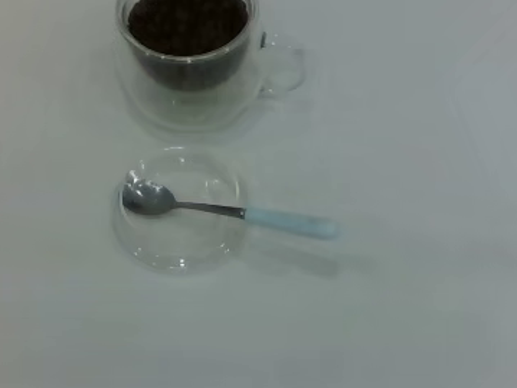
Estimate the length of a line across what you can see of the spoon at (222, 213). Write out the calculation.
Actual size ≈ 13.3 cm
Endpoints: (121, 189), (327, 239)
Apparent size = √((327 − 121)² + (239 − 189)²) = 212 px
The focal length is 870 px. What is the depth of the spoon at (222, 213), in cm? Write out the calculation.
Distance from the camera = focal length × actual size / apparent size = 870 × 13.3 / 212 = 54.6 cm
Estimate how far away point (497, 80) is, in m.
0.602
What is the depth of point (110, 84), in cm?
60.0
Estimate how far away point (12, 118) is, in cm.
58.5
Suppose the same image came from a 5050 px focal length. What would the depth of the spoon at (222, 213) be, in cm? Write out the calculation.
Distance from the camera = focal length × actual size / apparent size = 5050 × 13.3 / 212 = 316.8 cm
